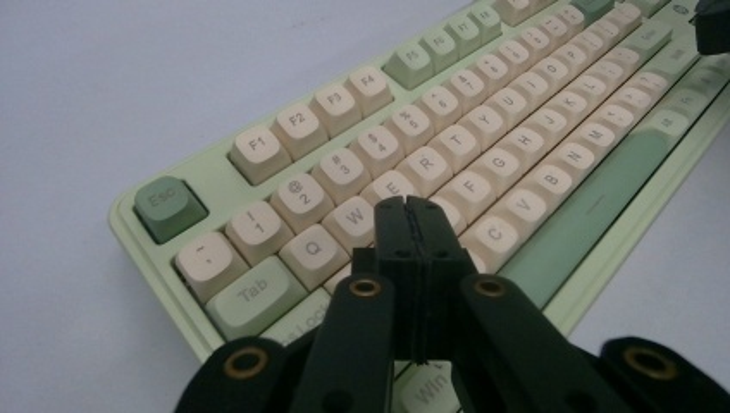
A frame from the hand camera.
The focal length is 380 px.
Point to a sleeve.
Not in the image
Find the keyboard. Give the pixel, then the depth in cm.
(x=481, y=147), 16.1 cm
Camera distance of point (x=85, y=45) in cm?
23.1
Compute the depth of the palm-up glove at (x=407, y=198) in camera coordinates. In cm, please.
Not in view
